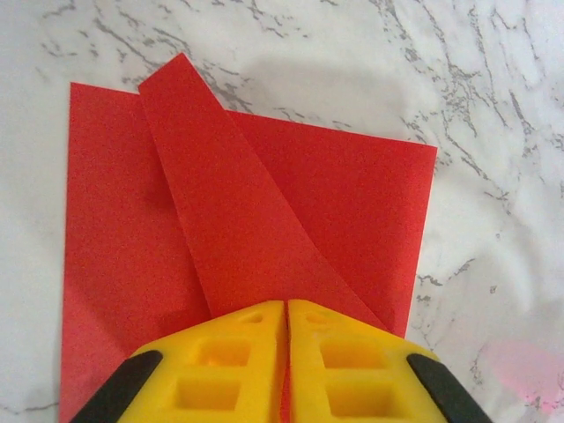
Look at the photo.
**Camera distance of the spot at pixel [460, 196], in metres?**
0.117 m

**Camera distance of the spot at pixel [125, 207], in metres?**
0.070 m

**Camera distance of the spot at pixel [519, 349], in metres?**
0.153 m

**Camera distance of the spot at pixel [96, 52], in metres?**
0.063 m

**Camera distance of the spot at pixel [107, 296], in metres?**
0.071 m

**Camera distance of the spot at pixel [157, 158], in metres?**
0.070 m

